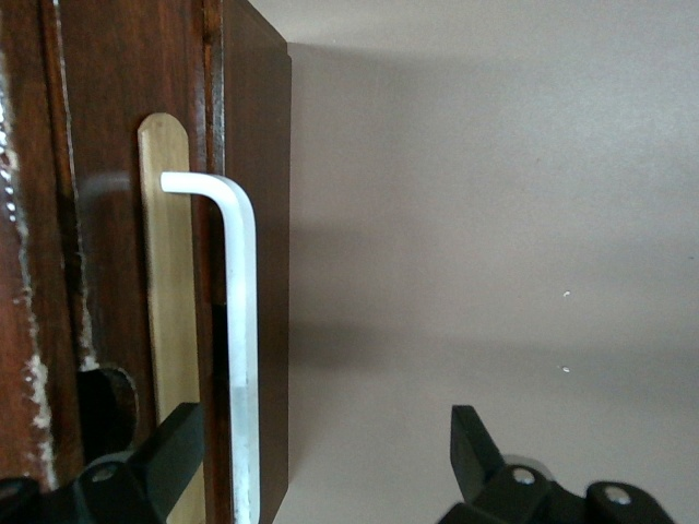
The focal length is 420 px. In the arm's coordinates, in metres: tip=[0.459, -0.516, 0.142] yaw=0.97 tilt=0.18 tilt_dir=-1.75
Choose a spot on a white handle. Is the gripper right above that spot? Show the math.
White handle: pixel (222, 190)
Where the gripper would land: (373, 316)
Error right in the picture ≈ -0.035 m
Error up in the picture ≈ 0.091 m
Picture right, in the arm's axes = (cos(yaw), sin(yaw)) = (cos(0.97), sin(0.97)) = (0.565, 0.825)
Picture up, in the arm's axes = (-sin(yaw), cos(yaw)) = (-0.825, 0.565)
Move = error right × picture right + error up × picture up = -0.035 × (0.565, 0.825) + 0.091 × (-0.825, 0.565) = (-0.095, 0.023) m
Target = tip + move = (0.459, -0.516) + (-0.095, 0.023) = (0.364, -0.493) m
Distance to move = √((-0.095)² + 0.023²) = 0.098 m
Lined up (within 0.02 m)? 0.098 ≥ 0.02, so no
